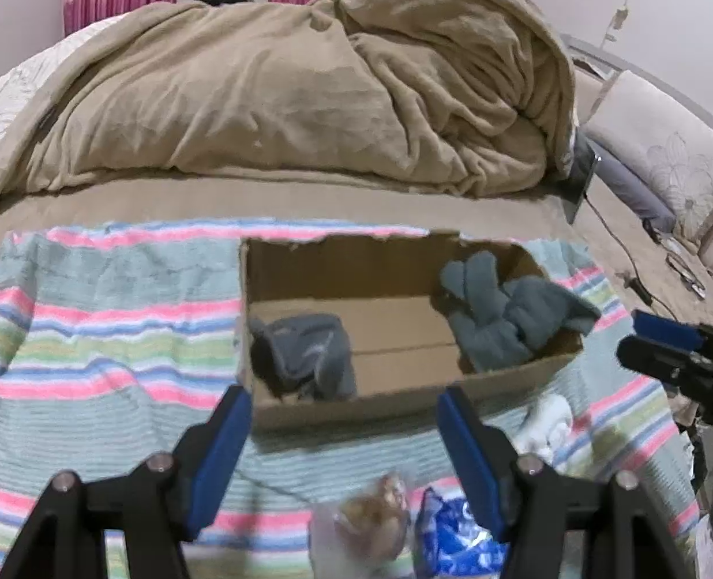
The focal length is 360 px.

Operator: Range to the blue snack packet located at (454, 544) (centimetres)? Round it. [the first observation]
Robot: 18 cm
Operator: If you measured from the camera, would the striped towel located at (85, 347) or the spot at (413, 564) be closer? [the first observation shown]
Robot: the spot at (413, 564)
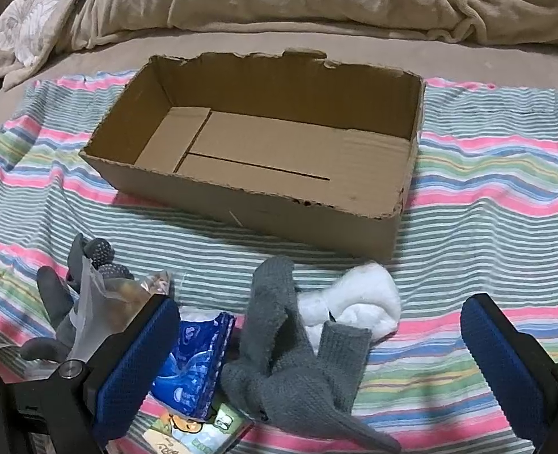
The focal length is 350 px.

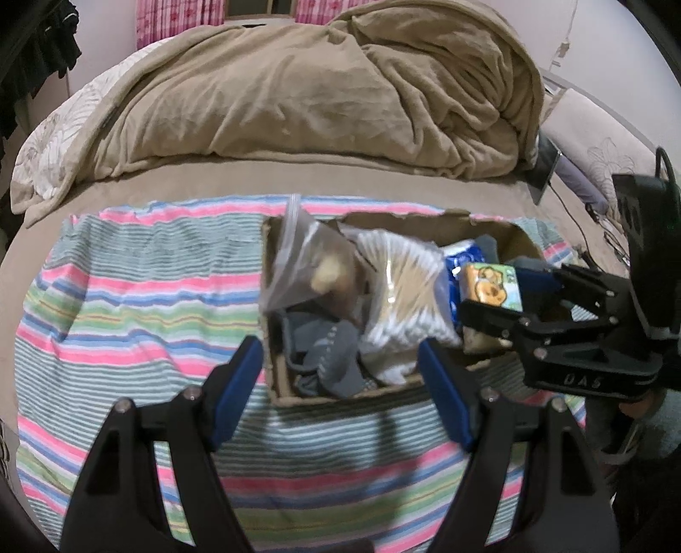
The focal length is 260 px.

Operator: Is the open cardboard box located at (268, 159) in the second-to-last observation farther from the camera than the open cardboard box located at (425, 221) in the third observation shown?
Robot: yes
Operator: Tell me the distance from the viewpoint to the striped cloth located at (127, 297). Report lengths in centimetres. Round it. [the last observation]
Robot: 20 cm
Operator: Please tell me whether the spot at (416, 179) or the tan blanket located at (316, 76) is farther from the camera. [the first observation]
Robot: the spot at (416, 179)
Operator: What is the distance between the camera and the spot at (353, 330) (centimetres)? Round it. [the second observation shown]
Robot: 19 cm
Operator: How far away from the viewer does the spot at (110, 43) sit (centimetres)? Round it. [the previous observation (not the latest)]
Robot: 53 cm
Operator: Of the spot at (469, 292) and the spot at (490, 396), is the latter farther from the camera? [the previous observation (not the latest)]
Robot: no
